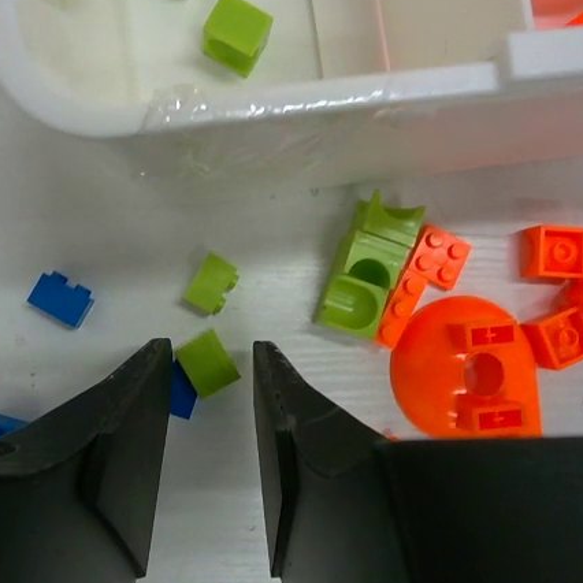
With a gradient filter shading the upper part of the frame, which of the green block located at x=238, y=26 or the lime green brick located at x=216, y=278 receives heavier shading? The green block.
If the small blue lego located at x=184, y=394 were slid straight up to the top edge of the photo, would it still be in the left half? Yes.
